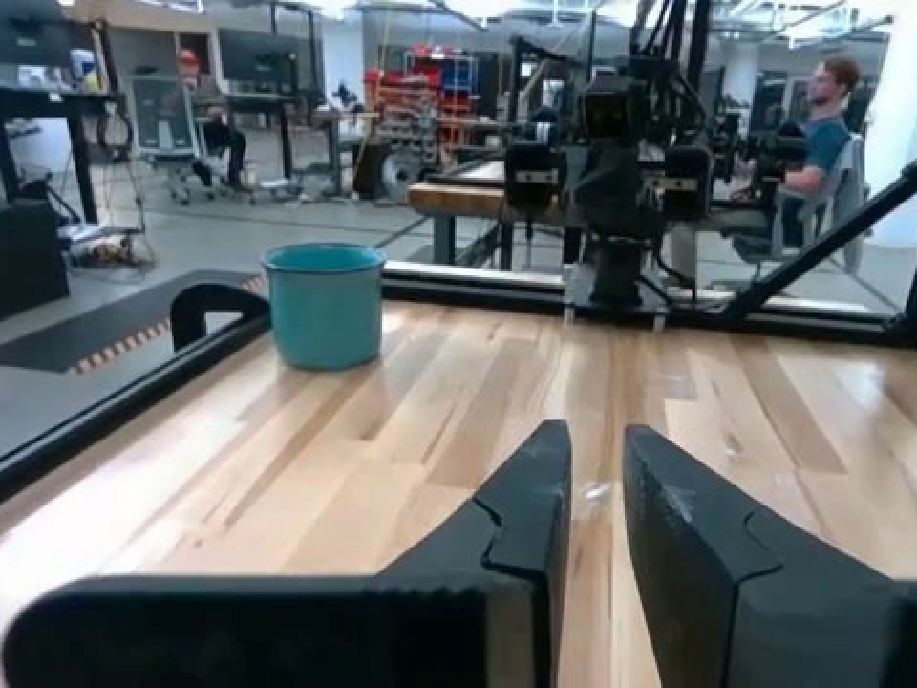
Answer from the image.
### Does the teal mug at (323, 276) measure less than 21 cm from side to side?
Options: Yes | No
Yes

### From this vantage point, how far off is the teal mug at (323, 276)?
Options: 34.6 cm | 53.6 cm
53.6 cm

